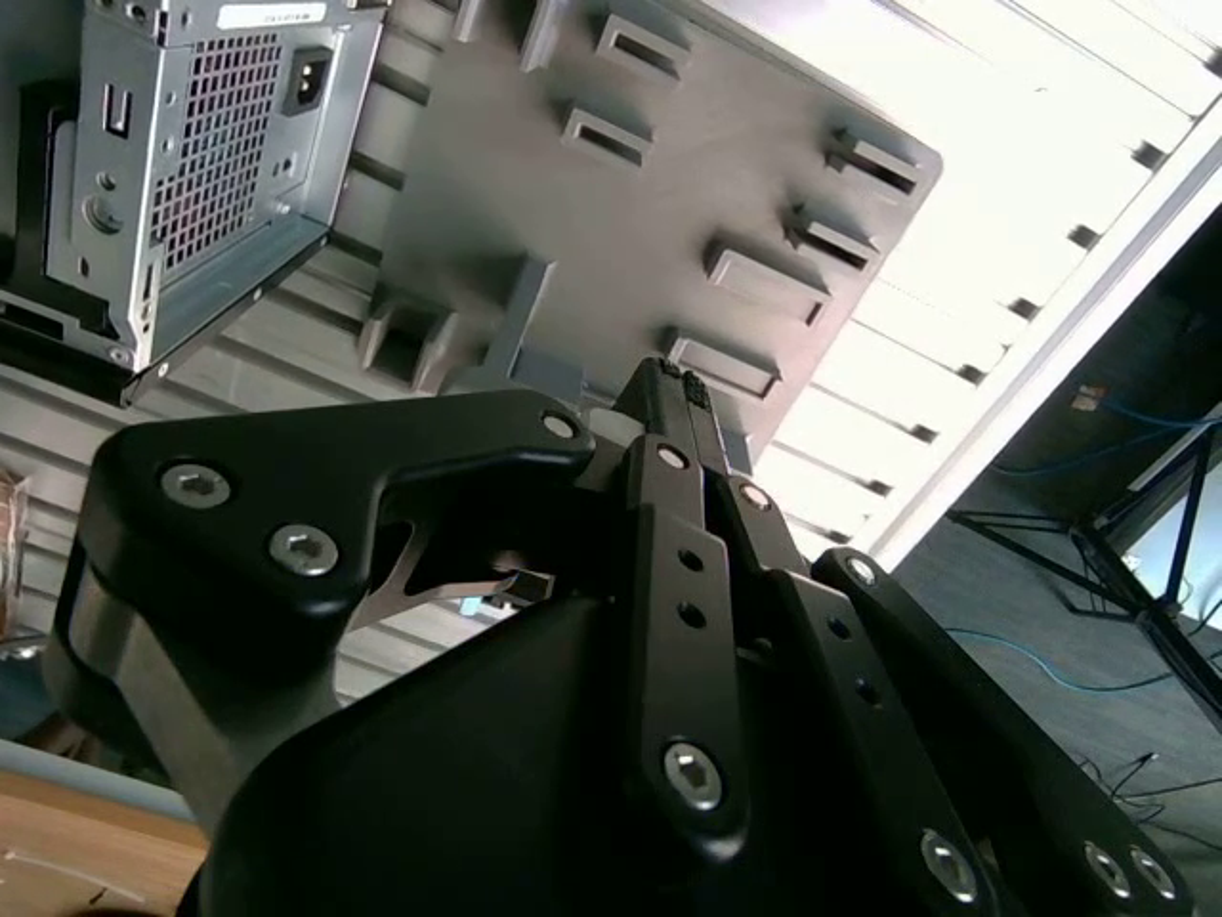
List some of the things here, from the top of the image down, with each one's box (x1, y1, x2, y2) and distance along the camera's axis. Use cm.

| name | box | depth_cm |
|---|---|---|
| gray plastic panel | [382, 0, 939, 455] | 33.5 |
| metal computer case | [0, 0, 386, 403] | 18.9 |
| black metal stand | [949, 428, 1222, 732] | 109.9 |

